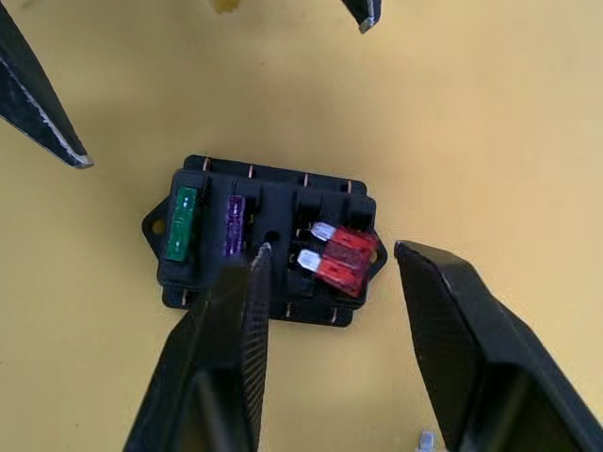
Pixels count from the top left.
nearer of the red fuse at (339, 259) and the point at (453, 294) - the point at (453, 294)
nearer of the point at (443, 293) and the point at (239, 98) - the point at (443, 293)
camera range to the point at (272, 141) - 138 millimetres
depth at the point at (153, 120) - 130 millimetres
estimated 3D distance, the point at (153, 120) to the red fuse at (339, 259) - 81 millimetres
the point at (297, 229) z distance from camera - 119 millimetres
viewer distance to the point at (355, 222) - 122 millimetres
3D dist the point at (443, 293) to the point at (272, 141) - 89 millimetres
